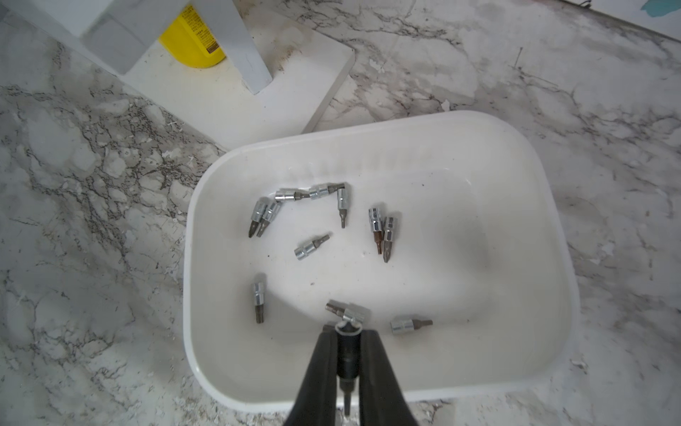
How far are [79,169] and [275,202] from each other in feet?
0.749

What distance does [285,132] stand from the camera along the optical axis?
231 millimetres

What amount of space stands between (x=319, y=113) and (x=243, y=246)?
0.143 metres

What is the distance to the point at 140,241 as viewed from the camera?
0.239 m

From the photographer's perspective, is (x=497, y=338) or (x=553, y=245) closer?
(x=553, y=245)

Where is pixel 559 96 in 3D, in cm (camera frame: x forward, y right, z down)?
(23.2, 21.2, -10.4)

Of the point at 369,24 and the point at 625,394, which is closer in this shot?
the point at 625,394

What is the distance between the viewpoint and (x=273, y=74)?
0.807 feet

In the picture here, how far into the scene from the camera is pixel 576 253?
203 millimetres

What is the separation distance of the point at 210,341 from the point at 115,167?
0.222m

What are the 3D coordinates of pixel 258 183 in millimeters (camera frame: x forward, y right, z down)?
(220, -77, -24)

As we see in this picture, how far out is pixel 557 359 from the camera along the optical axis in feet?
0.446

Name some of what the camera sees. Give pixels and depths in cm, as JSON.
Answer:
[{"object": "white box", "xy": [479, 239], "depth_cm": 20.9}]

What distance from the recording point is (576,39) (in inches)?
9.52

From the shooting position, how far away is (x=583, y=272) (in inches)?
7.85

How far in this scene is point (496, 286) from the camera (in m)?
0.200

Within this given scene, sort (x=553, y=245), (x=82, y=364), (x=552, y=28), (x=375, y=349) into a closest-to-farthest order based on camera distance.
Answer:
1. (x=375, y=349)
2. (x=553, y=245)
3. (x=82, y=364)
4. (x=552, y=28)

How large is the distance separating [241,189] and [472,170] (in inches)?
8.03
